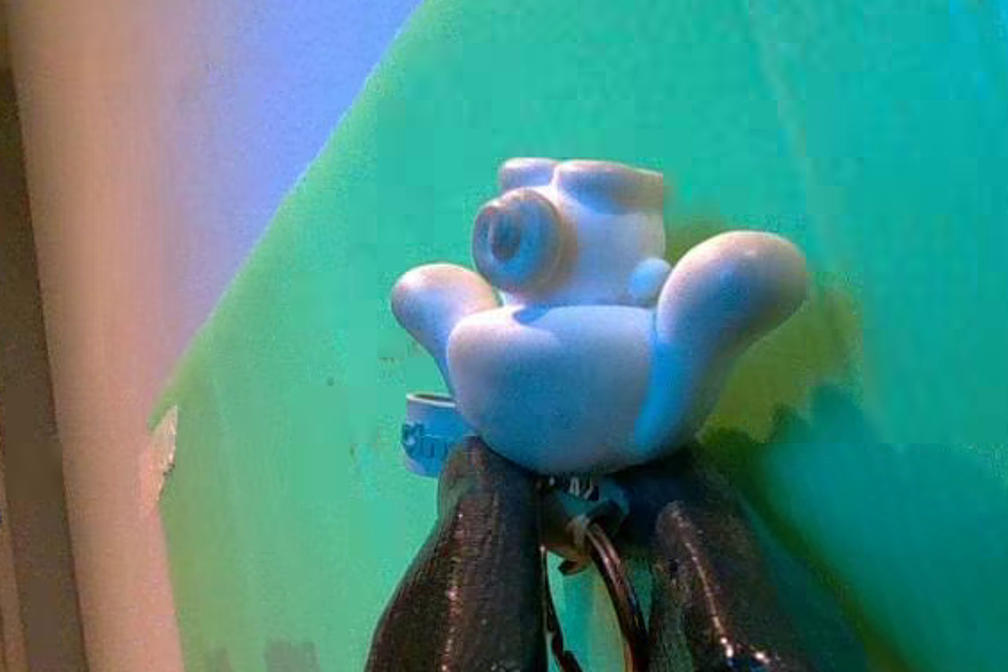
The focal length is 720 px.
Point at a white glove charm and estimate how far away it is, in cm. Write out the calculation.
Position in the image: (574, 352)
Edge pixels: (479, 212), (714, 405)
Size in the image = sqrt((714 - 479)**2 + (405 - 212)**2) = 304 px
Actual size ~ 3.6 cm
Distance = focal length * actual size / size in the image = 720 * 3.6 / 304 = 8.5 cm
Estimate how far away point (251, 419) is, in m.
0.253
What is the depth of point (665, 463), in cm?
8.7
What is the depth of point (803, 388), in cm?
8.8
